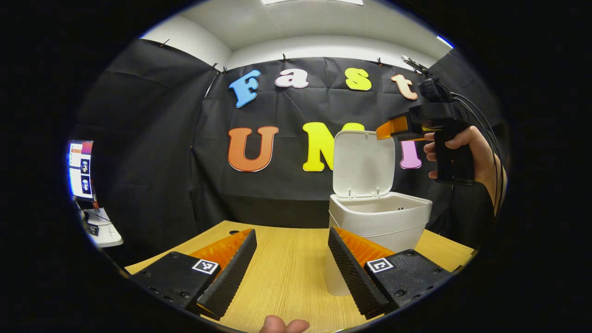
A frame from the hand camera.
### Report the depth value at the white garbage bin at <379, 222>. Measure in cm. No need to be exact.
17

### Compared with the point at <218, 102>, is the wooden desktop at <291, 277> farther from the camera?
No.

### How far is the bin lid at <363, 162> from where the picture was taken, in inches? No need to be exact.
14

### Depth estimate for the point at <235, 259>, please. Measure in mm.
82

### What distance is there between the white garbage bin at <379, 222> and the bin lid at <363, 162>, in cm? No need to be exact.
22

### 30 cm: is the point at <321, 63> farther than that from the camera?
Yes.

